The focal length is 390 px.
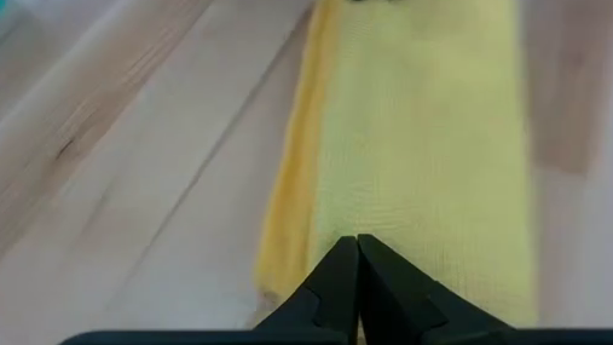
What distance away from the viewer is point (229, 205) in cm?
14.4

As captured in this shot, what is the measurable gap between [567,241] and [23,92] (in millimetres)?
225

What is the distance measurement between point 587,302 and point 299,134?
0.11 meters

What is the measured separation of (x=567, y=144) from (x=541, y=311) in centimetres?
6.8

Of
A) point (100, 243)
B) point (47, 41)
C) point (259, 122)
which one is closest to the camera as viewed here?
point (100, 243)

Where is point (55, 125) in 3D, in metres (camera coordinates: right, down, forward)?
(-0.103, -0.019, 0.163)

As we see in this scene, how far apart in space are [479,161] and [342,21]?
79 millimetres

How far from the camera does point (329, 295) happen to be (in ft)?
0.23

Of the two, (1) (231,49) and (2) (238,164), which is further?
(1) (231,49)

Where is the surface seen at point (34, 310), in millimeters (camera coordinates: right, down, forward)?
(-90, 46, 129)

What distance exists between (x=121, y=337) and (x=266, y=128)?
127 mm

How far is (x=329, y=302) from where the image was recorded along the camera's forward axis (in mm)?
66

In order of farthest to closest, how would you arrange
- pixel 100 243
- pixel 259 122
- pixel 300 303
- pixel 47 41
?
pixel 47 41
pixel 259 122
pixel 100 243
pixel 300 303

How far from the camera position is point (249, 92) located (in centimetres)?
16.7

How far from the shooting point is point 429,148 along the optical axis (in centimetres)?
13.7

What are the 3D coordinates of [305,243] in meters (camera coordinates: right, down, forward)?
(0.000, 0.024, 0.131)

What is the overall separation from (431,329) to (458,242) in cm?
7.2

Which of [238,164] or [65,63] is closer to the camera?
[238,164]

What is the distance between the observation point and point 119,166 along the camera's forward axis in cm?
15.3

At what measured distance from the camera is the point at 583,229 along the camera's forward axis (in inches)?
5.32

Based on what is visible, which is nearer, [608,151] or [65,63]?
[608,151]

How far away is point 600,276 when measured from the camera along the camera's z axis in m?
0.13

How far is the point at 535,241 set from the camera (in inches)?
5.27
